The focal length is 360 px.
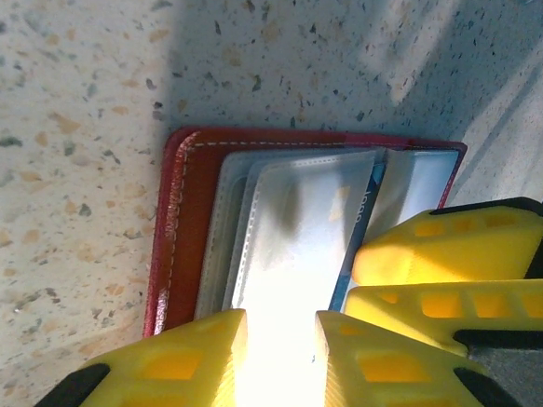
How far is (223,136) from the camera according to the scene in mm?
77

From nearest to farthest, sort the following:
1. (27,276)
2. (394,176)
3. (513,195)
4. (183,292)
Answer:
(27,276), (183,292), (394,176), (513,195)

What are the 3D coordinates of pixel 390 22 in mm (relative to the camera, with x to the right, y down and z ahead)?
(35, -53, 105)

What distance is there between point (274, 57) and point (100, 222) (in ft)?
0.168

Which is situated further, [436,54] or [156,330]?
[436,54]

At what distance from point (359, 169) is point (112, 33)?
79 millimetres

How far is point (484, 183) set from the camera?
0.255 metres

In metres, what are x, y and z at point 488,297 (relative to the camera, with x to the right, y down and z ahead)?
(0.059, 0.025, 0.097)

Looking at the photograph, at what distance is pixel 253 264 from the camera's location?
0.095 m

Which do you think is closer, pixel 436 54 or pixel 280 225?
pixel 280 225

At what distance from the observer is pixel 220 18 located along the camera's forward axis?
6.9cm

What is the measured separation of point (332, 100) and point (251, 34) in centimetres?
3.5

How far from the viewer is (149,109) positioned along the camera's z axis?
0.221 feet

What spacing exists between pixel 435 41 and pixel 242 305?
0.368ft

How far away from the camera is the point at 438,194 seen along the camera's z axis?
0.168 meters

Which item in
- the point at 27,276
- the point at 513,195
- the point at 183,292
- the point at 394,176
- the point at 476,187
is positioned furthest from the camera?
the point at 513,195

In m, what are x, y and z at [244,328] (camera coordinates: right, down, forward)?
(-0.006, 0.030, 0.087)

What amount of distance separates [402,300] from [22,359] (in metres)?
0.093

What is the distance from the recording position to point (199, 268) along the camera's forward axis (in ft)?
0.282

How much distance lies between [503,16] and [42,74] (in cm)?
18.5

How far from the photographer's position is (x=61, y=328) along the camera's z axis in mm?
74

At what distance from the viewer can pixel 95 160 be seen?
6.5 centimetres

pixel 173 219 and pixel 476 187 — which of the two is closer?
pixel 173 219
